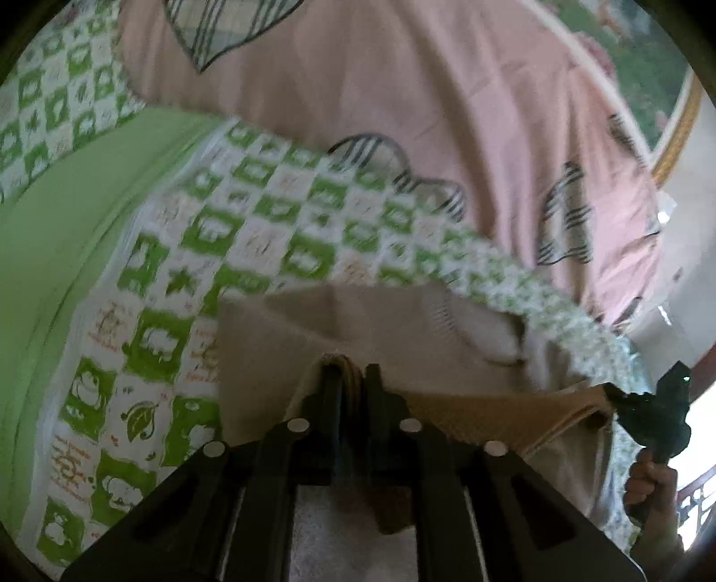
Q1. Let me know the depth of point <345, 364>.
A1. ~11.6 cm

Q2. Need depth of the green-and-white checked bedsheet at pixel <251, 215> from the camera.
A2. ~21.1 cm

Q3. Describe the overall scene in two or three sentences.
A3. A black gripper reaches over a greyish-beige garment with a brown section, laid on a green and white checked sheet with small printed pictures. Behind it is pink fabric with plaid heart-shaped patches, and part of a gold-edged frame shows in the upper right. At the right, a hand holds a black device near the end of the brown fabric.

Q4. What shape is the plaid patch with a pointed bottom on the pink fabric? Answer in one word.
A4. Heart

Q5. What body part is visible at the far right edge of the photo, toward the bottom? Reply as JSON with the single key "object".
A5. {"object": "hand"}

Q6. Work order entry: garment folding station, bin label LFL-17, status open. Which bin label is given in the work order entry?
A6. LFL-17

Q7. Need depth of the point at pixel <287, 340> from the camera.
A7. ~15.6 cm

